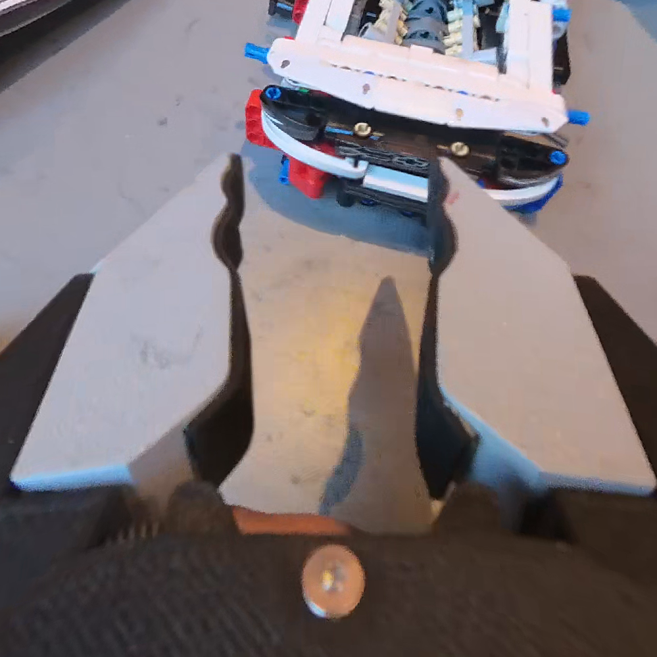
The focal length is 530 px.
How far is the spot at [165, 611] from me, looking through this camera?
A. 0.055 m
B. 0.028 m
A
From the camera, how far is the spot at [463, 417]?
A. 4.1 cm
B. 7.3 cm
B
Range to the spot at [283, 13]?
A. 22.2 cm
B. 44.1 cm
A
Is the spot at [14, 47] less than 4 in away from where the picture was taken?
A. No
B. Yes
A
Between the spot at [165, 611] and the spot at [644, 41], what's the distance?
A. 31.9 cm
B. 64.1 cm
A
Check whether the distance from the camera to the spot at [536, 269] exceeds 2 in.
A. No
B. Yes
B
